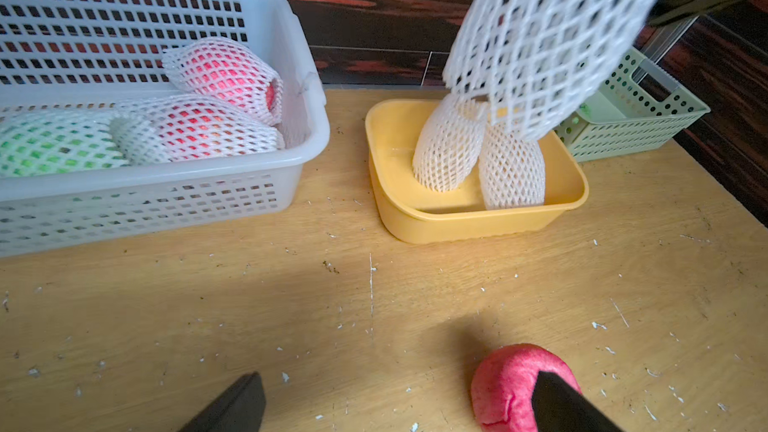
Q1. Does the yellow tray at pixel (459, 227) have to move farther from or closer to the camera to get to the bare red apple?
A1. Closer

Q2. Relative to where the yellow tray at pixel (459, 227) is in the frame, is the bare red apple up or down?
A2. Down

Q3. left or right: which way must the bare red apple shift to be centred horizontally in the frame?
A3. Left

Q4. Is the gripper on the left-hand side of the yellow tray at pixel (459, 227)? (Y/N)
A4. Y

